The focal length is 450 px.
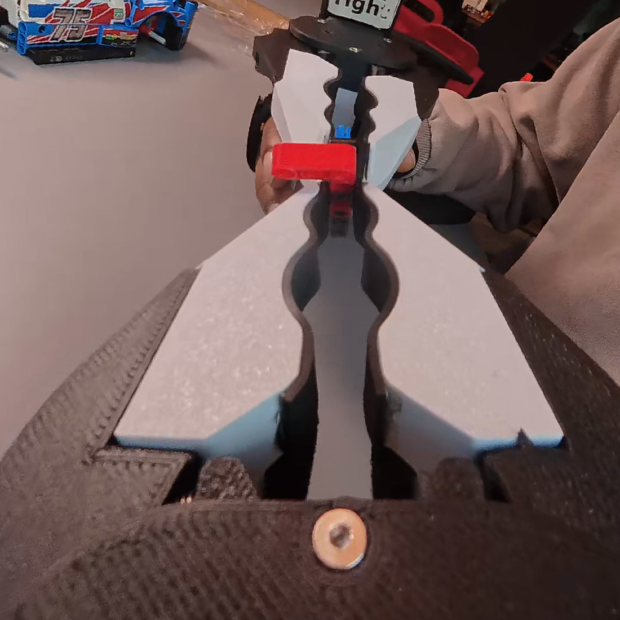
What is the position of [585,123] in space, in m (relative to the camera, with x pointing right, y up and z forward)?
(0.212, 0.144, 0.309)

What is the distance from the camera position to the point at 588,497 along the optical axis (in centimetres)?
6.1

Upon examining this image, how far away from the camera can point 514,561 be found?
0.053 meters

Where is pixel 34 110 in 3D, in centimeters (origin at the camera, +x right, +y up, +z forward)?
(-17.0, 12.8, 27.7)

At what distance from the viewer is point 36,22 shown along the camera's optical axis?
30.0 cm

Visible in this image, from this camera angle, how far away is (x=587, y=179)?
0.887 ft

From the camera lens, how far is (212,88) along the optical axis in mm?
405

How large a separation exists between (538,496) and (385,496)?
146 mm

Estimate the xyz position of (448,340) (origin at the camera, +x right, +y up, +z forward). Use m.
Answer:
(0.025, -0.004, 0.080)

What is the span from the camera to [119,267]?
22.4cm

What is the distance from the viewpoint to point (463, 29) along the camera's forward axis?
3958 mm

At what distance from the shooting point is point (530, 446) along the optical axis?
66 millimetres

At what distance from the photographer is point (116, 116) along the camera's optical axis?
30.8 centimetres
